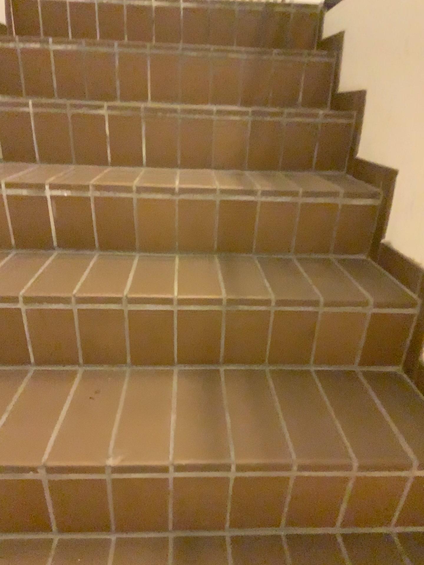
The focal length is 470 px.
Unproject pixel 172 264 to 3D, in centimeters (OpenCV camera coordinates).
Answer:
(-10, -3, 115)

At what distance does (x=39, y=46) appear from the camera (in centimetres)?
152

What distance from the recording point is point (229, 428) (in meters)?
0.87

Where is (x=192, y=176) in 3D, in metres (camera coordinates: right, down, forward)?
(-0.05, -0.26, 1.22)

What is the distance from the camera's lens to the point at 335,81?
160 centimetres

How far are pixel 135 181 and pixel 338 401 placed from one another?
0.70m

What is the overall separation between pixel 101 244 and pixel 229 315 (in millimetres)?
423

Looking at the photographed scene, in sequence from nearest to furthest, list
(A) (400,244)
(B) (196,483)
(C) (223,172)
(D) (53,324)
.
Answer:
(B) (196,483) → (D) (53,324) → (A) (400,244) → (C) (223,172)

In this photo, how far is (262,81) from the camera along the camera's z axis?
158 centimetres

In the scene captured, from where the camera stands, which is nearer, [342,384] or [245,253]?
[342,384]

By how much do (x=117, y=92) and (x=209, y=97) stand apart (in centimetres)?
31

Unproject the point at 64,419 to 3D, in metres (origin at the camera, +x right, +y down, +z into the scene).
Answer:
(-0.27, 0.26, 0.86)

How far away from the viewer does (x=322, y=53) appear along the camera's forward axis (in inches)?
62.3

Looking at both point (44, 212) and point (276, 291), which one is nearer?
point (276, 291)

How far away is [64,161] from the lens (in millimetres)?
1383

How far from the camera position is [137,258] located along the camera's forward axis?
46.6 inches

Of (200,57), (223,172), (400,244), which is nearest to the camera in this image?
(400,244)

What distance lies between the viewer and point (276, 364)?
1069mm

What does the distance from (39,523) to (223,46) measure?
5.00ft

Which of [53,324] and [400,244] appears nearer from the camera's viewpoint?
[53,324]

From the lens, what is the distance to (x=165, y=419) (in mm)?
886

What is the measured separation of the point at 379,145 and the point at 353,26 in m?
0.49

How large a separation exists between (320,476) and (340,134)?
99 cm
